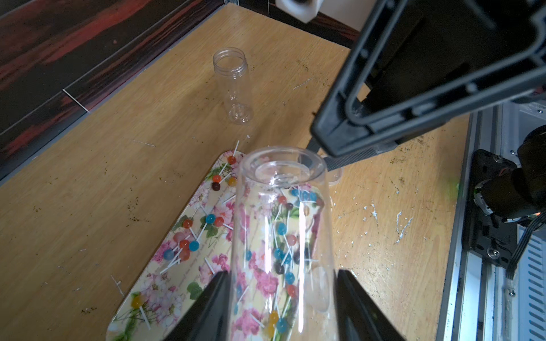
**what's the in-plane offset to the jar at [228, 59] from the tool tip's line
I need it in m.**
Left by 0.082 m, then up by 0.101 m.

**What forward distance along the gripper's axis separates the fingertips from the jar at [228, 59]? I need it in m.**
About 0.287 m.

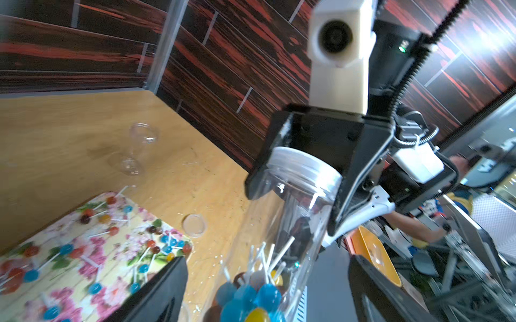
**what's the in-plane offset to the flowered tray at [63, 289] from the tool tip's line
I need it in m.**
Left by 0.289 m, then down by 0.179 m.

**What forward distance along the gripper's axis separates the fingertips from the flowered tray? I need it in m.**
About 0.093 m.

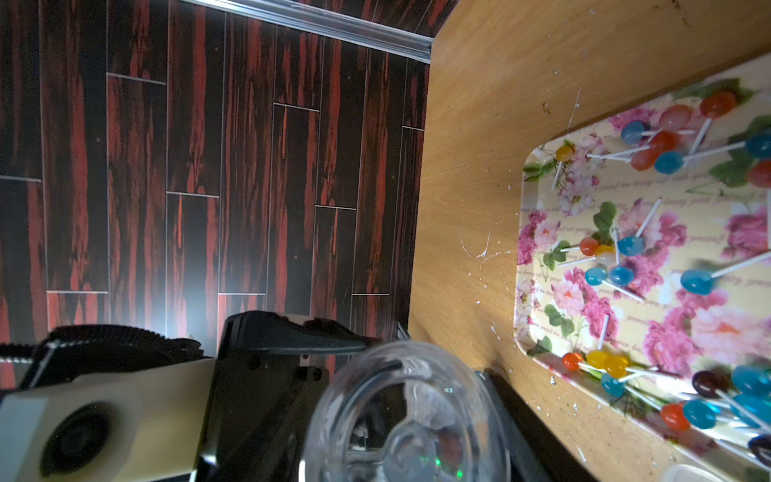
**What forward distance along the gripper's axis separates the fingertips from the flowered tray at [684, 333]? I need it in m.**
About 0.070 m.

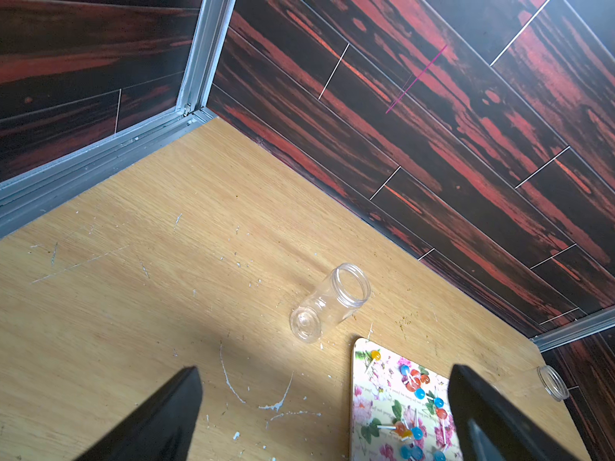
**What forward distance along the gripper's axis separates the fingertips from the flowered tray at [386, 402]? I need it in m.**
About 0.167 m.

